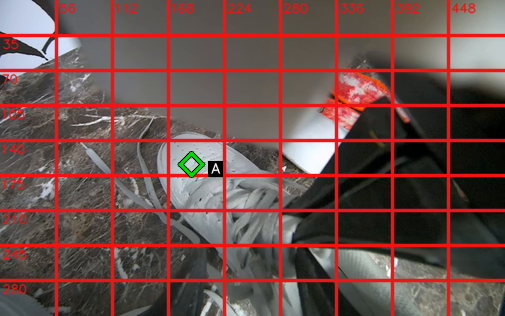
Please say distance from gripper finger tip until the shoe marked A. approx 11.2 cm
